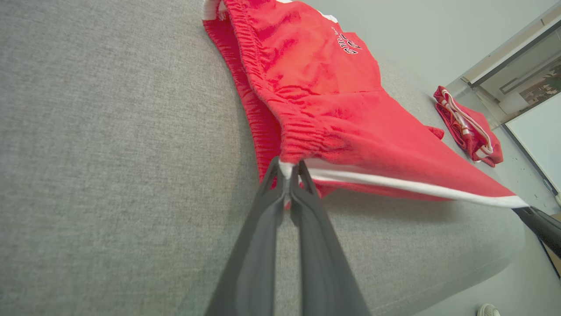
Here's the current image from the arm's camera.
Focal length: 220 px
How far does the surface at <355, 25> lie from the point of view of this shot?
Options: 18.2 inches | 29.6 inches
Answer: 29.6 inches
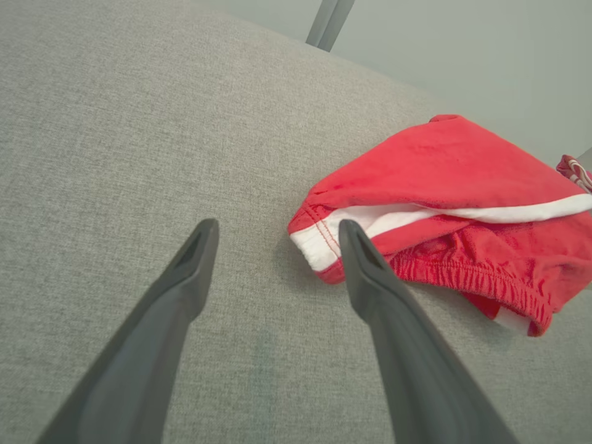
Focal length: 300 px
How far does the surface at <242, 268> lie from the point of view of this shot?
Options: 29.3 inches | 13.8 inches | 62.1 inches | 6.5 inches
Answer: 6.5 inches
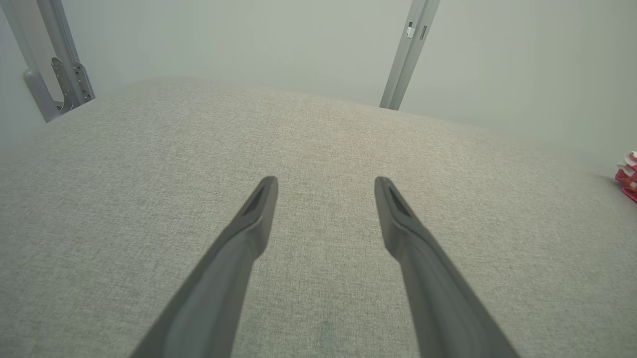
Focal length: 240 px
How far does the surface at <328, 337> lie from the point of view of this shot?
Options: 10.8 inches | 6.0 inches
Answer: 6.0 inches
